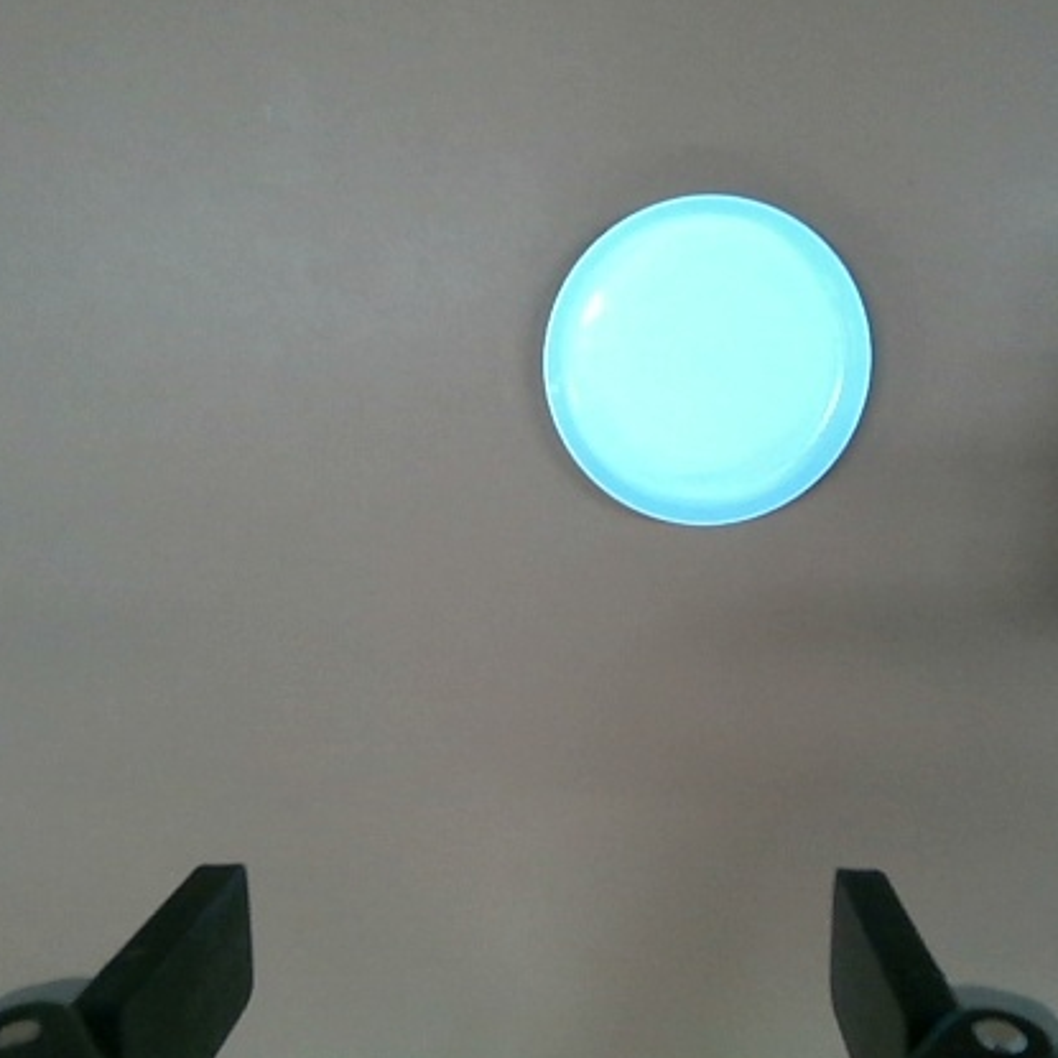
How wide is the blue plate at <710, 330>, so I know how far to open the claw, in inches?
Somewhere near 7.3 in.
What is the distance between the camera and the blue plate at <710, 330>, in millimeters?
I'd say 571 mm.
